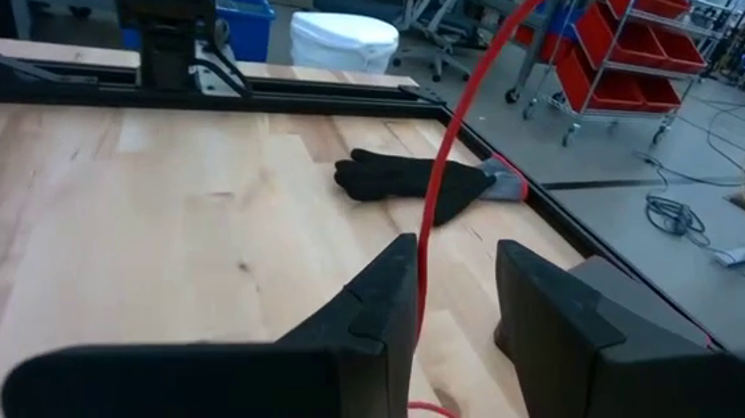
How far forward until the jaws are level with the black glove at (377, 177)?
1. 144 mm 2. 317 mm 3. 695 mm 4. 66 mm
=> 2. 317 mm
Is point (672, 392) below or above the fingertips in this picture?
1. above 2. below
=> 2. below
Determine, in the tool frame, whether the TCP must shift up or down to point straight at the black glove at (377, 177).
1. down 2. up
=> 1. down
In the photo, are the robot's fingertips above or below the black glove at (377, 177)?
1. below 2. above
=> 1. below
